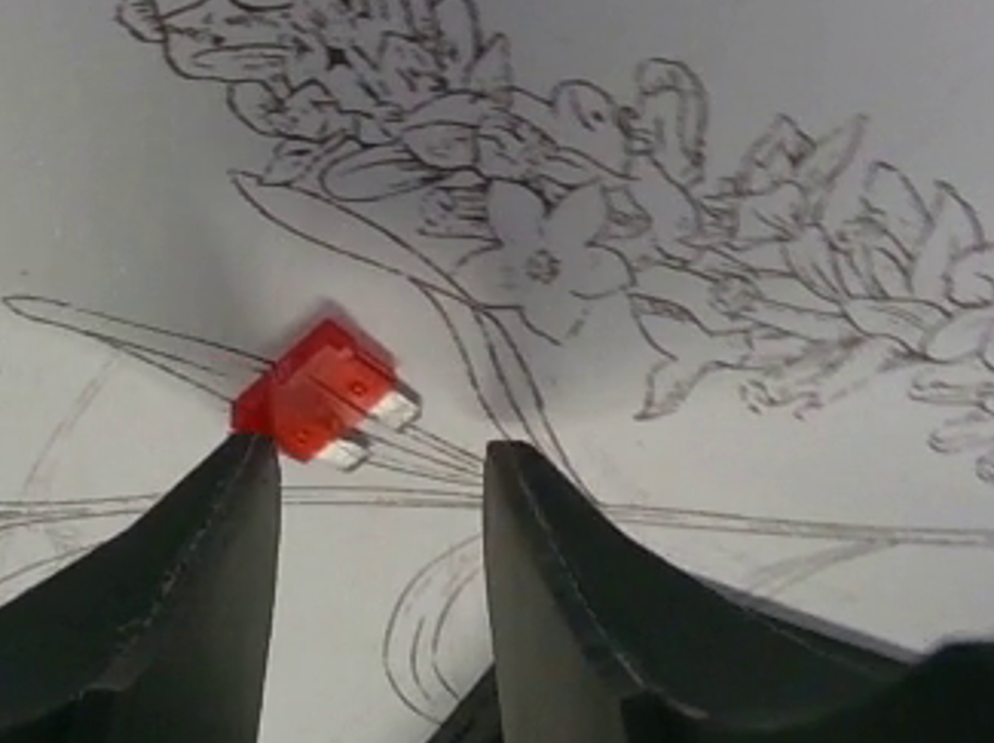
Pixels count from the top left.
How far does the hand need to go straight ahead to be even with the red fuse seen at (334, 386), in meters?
0.008 m

